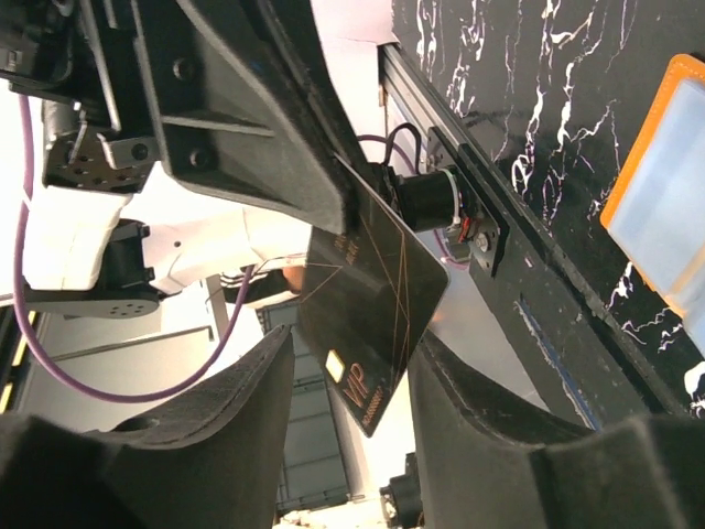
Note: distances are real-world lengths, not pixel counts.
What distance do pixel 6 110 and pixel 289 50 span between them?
63.5cm

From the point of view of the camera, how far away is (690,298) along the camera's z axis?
226 mm

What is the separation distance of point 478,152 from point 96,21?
36.4cm

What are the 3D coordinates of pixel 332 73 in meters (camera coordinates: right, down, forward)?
(-0.031, -0.288, 0.723)

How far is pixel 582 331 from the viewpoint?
348 millimetres

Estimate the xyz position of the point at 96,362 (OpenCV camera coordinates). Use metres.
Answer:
(-1.699, 0.647, 3.151)

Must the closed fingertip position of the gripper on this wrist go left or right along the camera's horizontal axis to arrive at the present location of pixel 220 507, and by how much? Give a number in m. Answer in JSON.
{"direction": "left", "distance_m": 0.017}

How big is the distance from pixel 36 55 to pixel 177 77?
0.106 metres

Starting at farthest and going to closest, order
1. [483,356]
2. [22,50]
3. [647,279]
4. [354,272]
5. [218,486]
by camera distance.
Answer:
[483,356] > [647,279] > [22,50] > [354,272] > [218,486]

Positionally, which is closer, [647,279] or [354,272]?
[354,272]

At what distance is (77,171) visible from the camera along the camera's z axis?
0.281 meters

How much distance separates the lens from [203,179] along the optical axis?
0.164 meters

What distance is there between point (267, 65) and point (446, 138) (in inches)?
16.96

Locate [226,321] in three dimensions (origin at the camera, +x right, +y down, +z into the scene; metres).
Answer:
(-0.298, 0.134, 1.130)

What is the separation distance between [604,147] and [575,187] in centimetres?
4.0

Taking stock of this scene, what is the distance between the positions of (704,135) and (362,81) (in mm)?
604

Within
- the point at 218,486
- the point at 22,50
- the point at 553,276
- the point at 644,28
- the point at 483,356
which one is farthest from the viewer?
the point at 483,356

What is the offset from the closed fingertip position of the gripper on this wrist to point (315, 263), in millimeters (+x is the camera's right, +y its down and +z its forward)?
(-11, -21, 8)

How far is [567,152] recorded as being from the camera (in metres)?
0.316

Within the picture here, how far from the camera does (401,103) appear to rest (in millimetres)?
686

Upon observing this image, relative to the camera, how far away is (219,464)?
6.3 cm

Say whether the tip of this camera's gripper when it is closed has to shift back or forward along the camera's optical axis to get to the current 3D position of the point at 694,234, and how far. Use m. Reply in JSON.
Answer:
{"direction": "forward", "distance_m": 0.068}

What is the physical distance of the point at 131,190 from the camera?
307 millimetres

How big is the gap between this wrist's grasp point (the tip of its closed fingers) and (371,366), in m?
0.013

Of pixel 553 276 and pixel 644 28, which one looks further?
pixel 553 276

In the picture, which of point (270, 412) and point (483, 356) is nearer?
point (270, 412)

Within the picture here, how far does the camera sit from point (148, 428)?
6.6 centimetres
